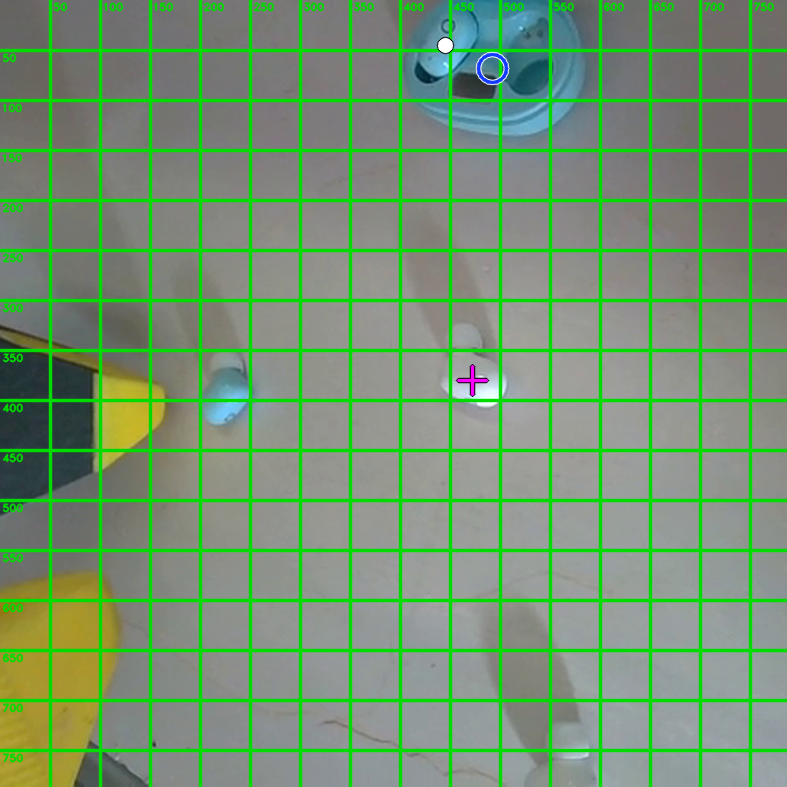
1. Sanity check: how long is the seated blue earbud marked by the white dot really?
22 millimetres
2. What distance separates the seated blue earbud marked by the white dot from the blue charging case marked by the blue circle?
15 millimetres
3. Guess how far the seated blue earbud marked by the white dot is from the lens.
208 millimetres
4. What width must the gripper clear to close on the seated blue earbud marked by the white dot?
13 millimetres
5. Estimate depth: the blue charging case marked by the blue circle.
208 millimetres
